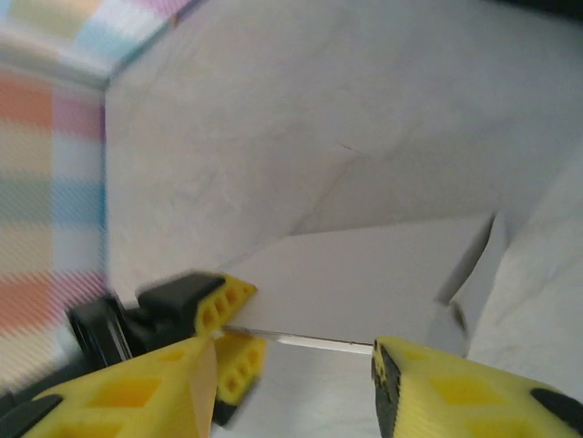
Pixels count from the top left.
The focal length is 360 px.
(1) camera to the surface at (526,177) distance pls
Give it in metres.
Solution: approx. 0.235 metres
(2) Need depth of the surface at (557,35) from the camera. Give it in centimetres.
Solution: approx. 22.8 centimetres
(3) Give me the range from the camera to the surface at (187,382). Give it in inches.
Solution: approx. 2.8 inches
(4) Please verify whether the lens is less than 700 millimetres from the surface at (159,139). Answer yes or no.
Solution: yes
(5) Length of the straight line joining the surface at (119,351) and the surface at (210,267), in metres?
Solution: approx. 0.297 metres
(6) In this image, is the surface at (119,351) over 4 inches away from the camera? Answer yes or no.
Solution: yes
